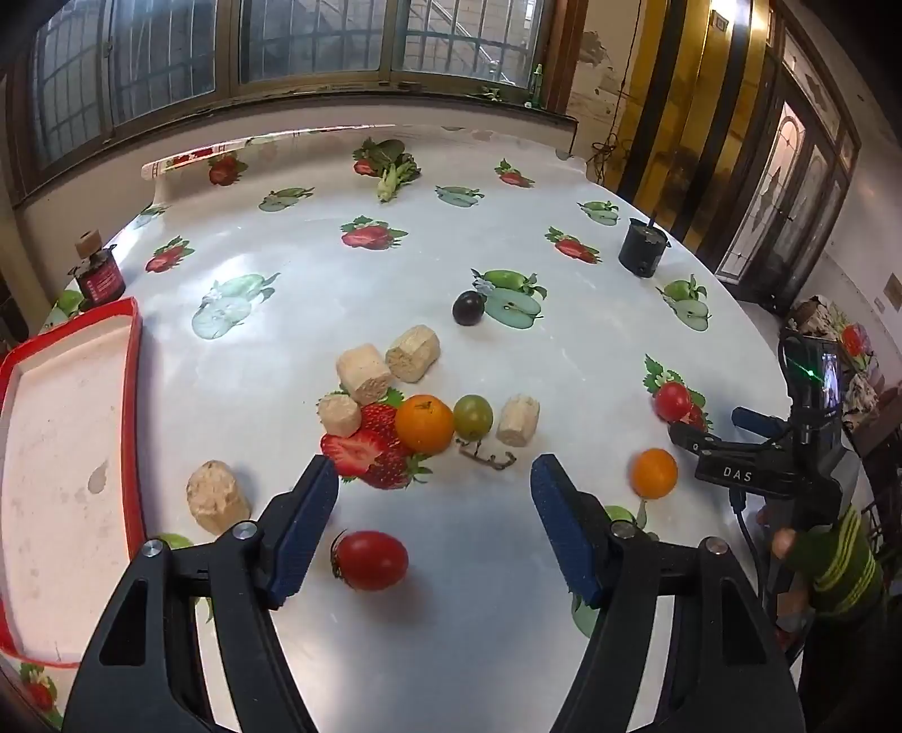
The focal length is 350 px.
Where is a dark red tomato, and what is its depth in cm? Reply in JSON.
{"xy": [371, 561], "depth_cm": 13.3}
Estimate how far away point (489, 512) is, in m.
0.191
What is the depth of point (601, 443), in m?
0.226
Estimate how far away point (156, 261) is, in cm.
26.6
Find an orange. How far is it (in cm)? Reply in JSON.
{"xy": [424, 421], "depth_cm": 18.9}
